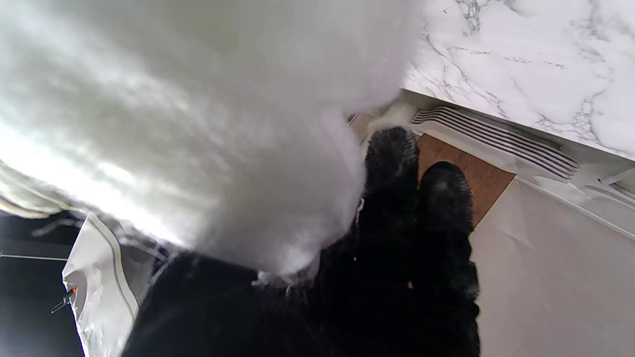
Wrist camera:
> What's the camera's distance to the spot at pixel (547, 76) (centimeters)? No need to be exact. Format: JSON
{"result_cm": 27}
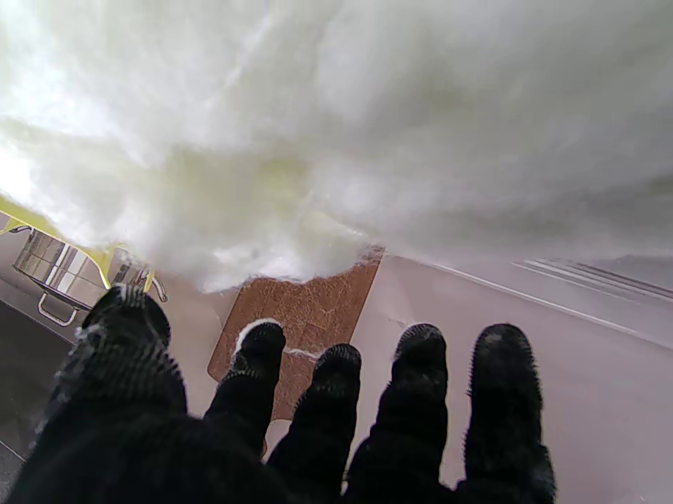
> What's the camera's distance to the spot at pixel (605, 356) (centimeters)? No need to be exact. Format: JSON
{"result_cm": 43}
